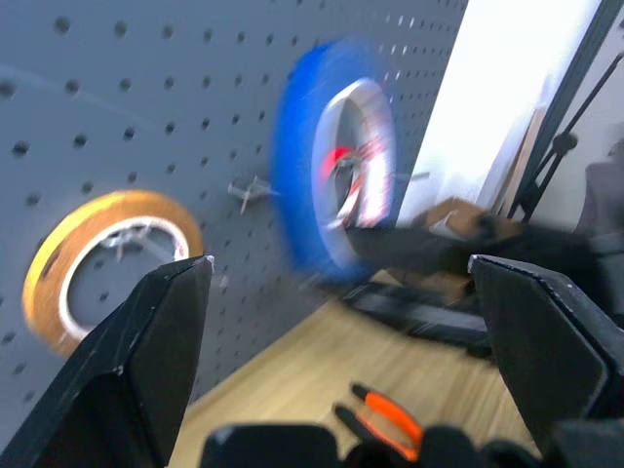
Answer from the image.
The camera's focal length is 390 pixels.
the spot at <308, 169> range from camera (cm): 12.7
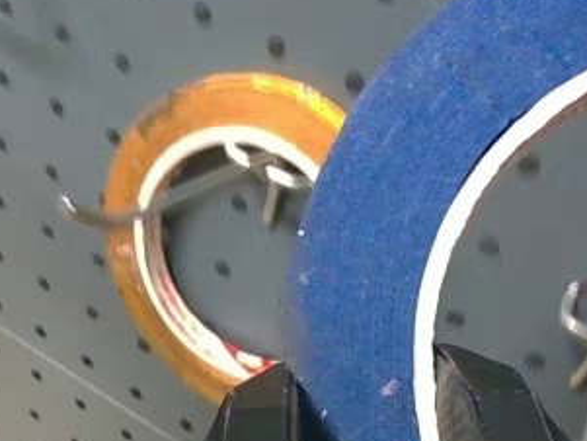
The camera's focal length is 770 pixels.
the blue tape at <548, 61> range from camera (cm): 9.9
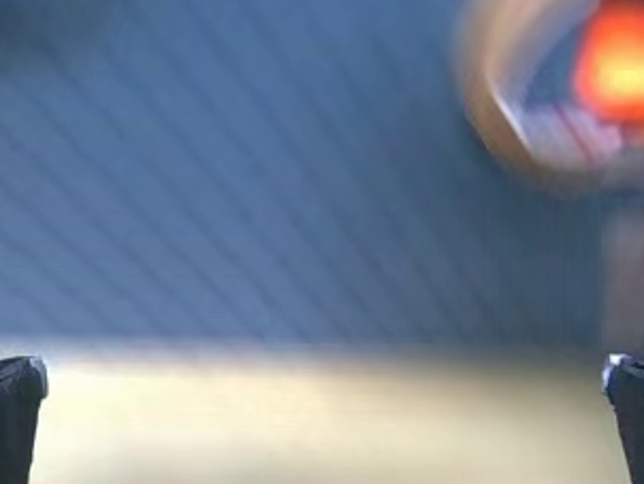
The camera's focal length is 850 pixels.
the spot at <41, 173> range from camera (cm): 33.5
